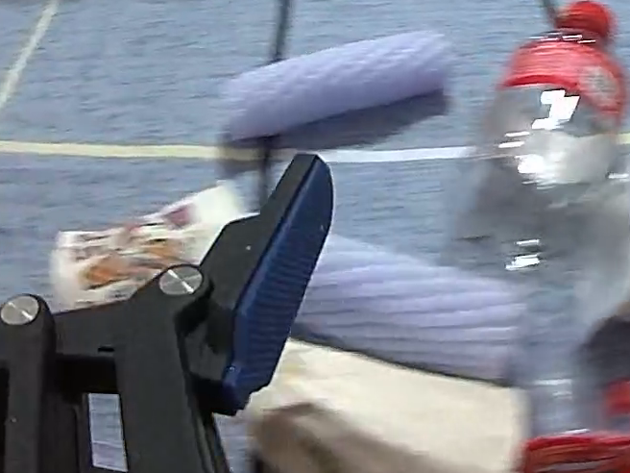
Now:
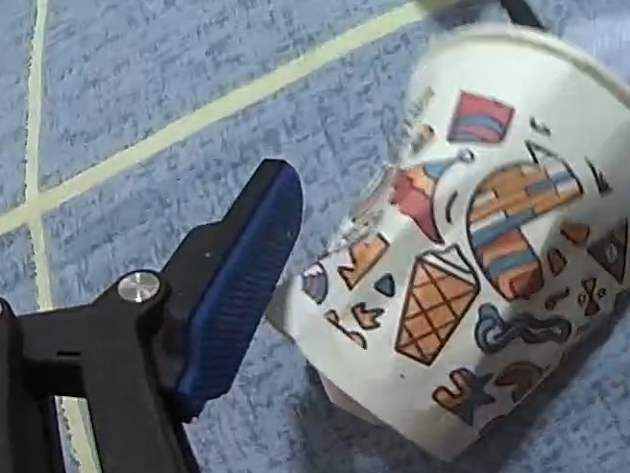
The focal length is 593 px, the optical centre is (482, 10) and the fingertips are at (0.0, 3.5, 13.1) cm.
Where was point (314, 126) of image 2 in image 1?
[134, 184]
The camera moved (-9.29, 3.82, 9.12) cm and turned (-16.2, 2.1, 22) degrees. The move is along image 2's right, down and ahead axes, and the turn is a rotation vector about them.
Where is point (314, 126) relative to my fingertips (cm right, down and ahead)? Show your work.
Match in image 1: (134, 184)
Lens distortion: too large to triangulate
Estimated depth ≈ 15.0 cm
Right of the camera ≈ -4.4 cm
Down from the camera ≈ 3.0 cm
Offset = (right, down, depth) - fingertips = (-4.4, 3.0, 15.0) - (0.0, 3.5, 13.1) = (-4.4, -0.5, 1.9) cm
Would closing now pinch that exact spot? no
